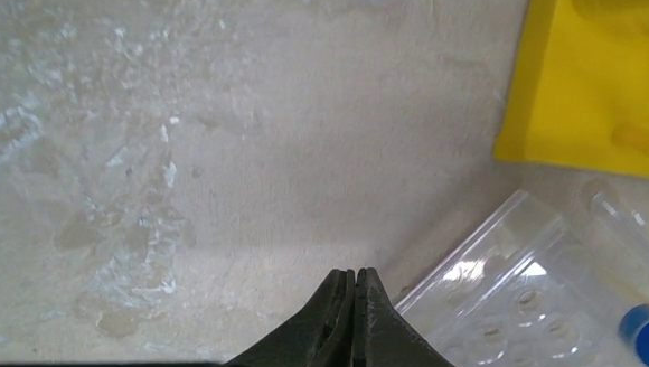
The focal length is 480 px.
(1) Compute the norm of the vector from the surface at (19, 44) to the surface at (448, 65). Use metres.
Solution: 0.140 metres
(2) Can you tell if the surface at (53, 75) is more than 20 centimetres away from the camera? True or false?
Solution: False
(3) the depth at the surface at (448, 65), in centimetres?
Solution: 16.5 centimetres
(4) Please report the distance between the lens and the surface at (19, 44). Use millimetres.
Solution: 167 millimetres
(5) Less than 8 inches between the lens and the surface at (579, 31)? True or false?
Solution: True
